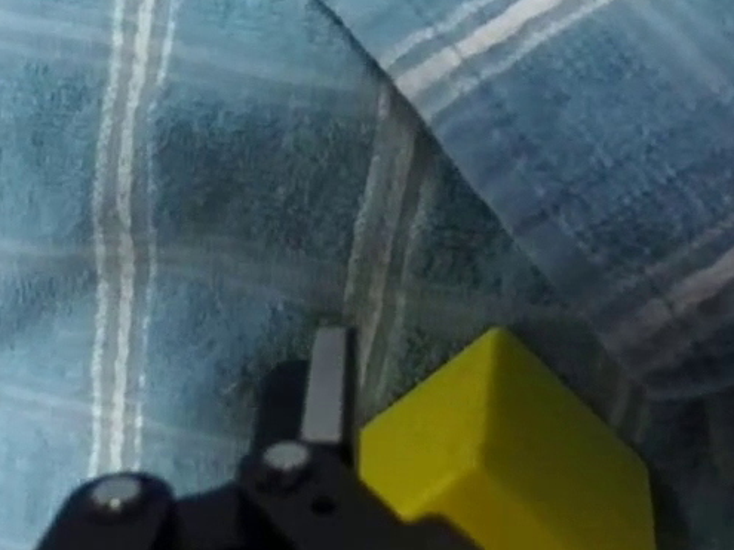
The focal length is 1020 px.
The distance from the camera to the yellow block near (524, 476) is 194 mm.
Of the spot at (100, 393) and the spot at (110, 63), the more remote from the camera is the spot at (100, 393).
From the yellow block near (524, 476) to the spot at (237, 371) it is 86 mm.
Going straight from the spot at (700, 494) to the spot at (451, 220) covers 88 mm.
The distance between the lens and the spot at (424, 144) is 213 mm.
With the spot at (481, 131) set to zero depth, the spot at (237, 371) sits at 57 mm.
